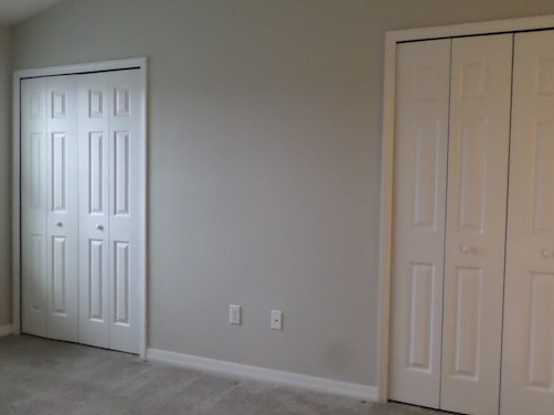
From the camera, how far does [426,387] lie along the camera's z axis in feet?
9.62

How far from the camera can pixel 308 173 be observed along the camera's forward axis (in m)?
3.15

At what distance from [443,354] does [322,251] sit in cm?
87

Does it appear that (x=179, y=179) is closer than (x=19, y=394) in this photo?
No

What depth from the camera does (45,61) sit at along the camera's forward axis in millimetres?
3944

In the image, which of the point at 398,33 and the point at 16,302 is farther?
the point at 16,302

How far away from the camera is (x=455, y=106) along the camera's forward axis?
2.84 meters

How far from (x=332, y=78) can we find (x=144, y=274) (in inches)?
71.9

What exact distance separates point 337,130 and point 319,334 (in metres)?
1.22

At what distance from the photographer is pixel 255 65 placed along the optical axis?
129 inches

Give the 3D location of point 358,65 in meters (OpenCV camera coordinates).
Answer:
(0.46, -0.81, 3.03)

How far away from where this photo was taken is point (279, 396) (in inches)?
119

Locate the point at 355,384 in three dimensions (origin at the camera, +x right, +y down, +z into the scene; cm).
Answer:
(46, 104, 306)

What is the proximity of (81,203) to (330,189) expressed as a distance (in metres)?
1.94

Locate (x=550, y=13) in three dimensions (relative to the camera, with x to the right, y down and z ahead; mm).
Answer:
(1352, -960, 2663)

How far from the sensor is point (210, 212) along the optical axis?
3.42 metres

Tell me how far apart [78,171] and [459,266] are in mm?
2722

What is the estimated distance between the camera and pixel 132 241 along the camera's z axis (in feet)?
12.1

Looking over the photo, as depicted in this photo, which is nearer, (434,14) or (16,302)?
(434,14)

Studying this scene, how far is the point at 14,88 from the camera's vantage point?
4.06m

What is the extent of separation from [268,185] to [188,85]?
2.93 feet
